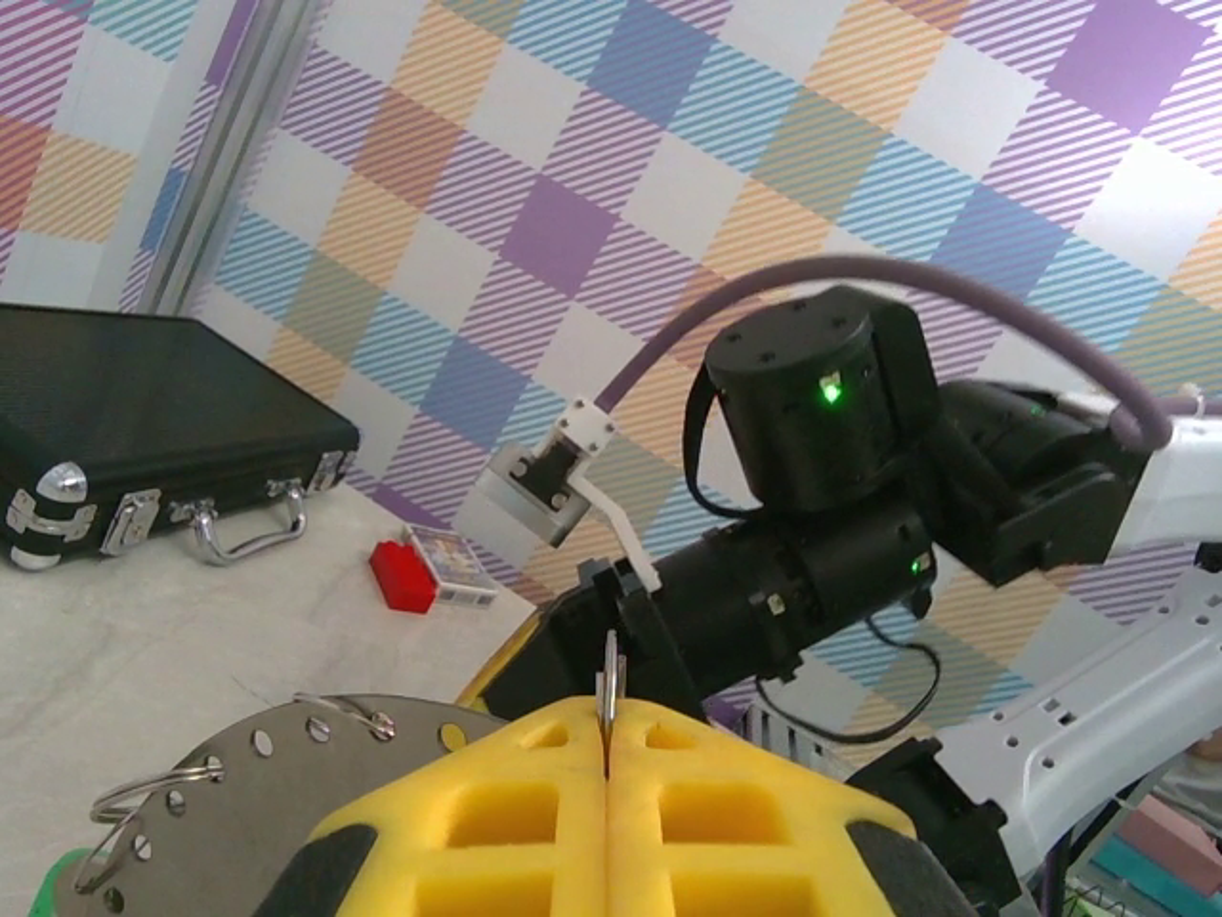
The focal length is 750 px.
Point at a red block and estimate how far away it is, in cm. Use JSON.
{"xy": [409, 591], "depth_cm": 56.0}
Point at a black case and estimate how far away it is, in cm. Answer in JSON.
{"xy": [138, 419], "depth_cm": 46.7}
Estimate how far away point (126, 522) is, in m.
0.427
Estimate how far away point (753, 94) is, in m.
0.668
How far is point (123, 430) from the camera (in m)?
0.446
